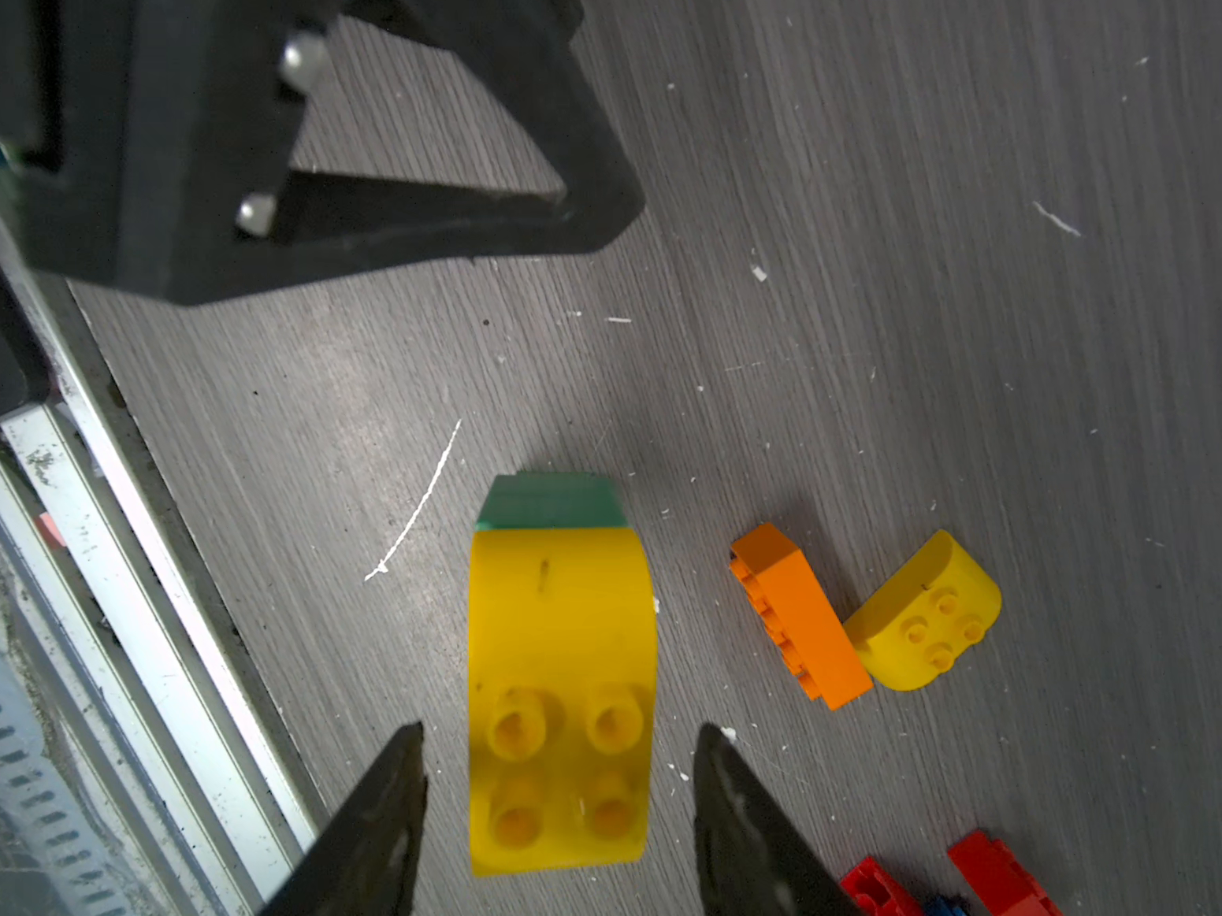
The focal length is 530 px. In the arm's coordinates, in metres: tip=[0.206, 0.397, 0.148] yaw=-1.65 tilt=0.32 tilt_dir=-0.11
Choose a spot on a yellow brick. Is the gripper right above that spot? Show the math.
Yellow brick: at (560, 586)
Spot straight below the gripper: (572, 749)
Error right in the image ≈ -0.002 m
Error up in the image ≈ 0.028 m
Image right, in the arm's axes = (cos(yaw), sin(yaw)) = (cos(-1.65), sin(-1.65)) = (-0.079, -0.997)
Image up, in the arm's axes = (-sin(yaw), cos(yaw)) = (0.997, -0.079)
Move = error right · image right + error up · image up = -0.002 · (-0.079, -0.997) + 0.028 · (0.997, -0.079) = (0.028, 0.000) m
New position = tip + move = (0.206, 0.397) + (0.028, 0.000) = (0.234, 0.397) m
Distance to move = √(0.028² + 0.000²) = 0.028 m
Lined up (within 0.02 m)? 0.028 ≥ 0.02, so no
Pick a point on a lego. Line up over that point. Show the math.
Lego: at (934, 609)
Spot straight below the gripper: (572, 749)
Error right in the image ≈ 0.144 m
Error up in the image ≈ -0.026 m (measured in the arm's xy plane; from this camera angle, the point appears above the landing spot)
Image right, in the arm's axes = (cos(yaw), sin(yaw)) = (cos(-1.65), sin(-1.65)) = (-0.079, -0.997)
Image up, in the arm's axes = (-sin(yaw), cos(yaw)) = (0.997, -0.079)
Move = error right · image right + error up · image up = 0.144 · (-0.079, -0.997) + (-0.026) · (0.997, -0.079) = (-0.037, -0.142) m
New position = tip + move = (0.206, 0.397) + (-0.037, -0.142) = (0.169, 0.255) m
Distance to move = √((-0.037)² + (-0.142)²) = 0.147 m
Lined up before moving (within 0.02 m)? 0.147 ≥ 0.02, so no
